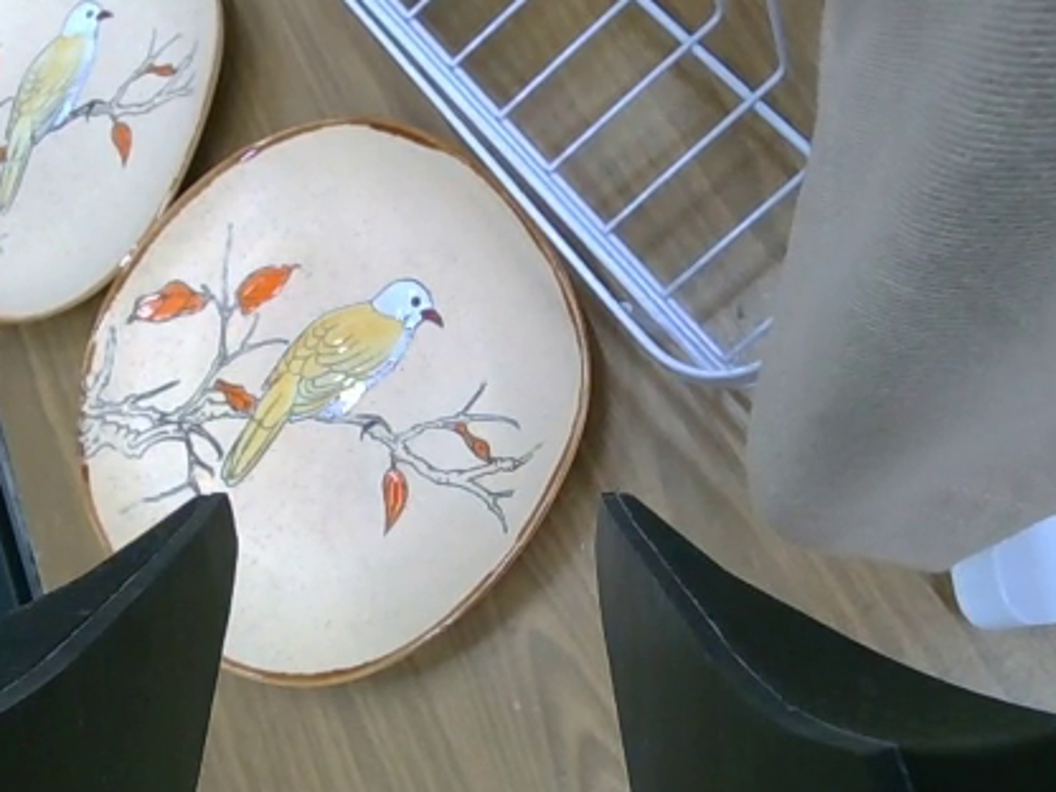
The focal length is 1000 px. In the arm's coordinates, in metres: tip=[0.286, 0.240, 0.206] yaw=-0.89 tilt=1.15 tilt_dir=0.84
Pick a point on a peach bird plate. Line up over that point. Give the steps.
Peach bird plate: at (338, 343)
Going straight down, the gripper lands at: (637, 581)
Gap right in the picture ≈ -0.102 m
Gap up in the picture ≈ 0.088 m
Picture right, in the arm's axes = (cos(yaw), sin(yaw)) = (cos(-0.89), sin(-0.89)) = (0.629, -0.777)
Picture up, in the arm's axes = (-sin(yaw), cos(yaw)) = (0.777, 0.629)
Move = gap right × picture right + gap up × picture up = -0.102 × (0.629, -0.777) + 0.088 × (0.777, 0.629) = (0.004, 0.135) m
New position = tip + move = (0.286, 0.240) + (0.004, 0.135) = (0.290, 0.375) m
Distance to move = √(0.004² + 0.135²) = 0.135 m
Already lined up (within 0.02 m)? 0.135 ≥ 0.02, so no
